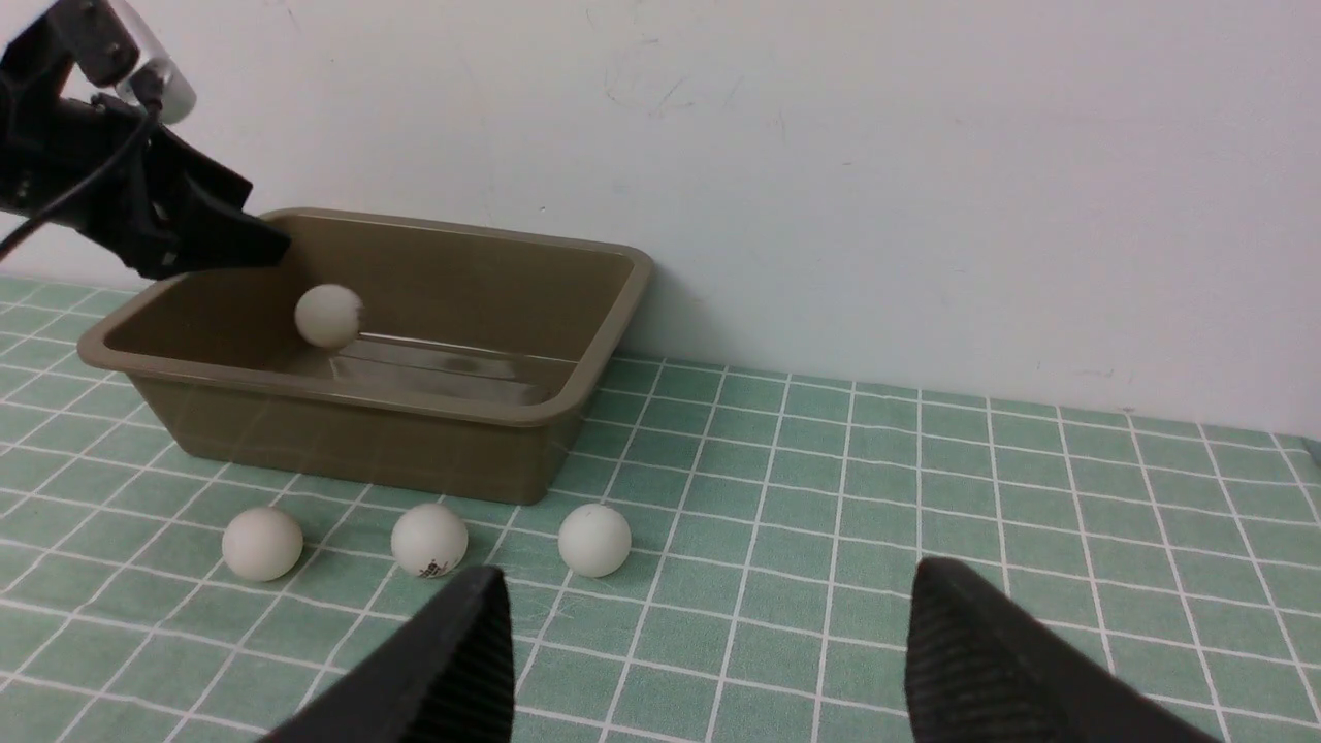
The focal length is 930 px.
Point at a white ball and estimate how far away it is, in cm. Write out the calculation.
Position in the image: (263, 535)
Edges: (262, 507), (262, 581)
Apparent span = 581 - 507 = 74 px
True span ≈ 4.0 cm
Depth = focal length × true span / apparent span = 930 × 4.0 / 74 = 50.3 cm
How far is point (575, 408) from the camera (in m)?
0.514
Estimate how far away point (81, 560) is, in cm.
52.6
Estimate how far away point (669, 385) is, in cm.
69.6
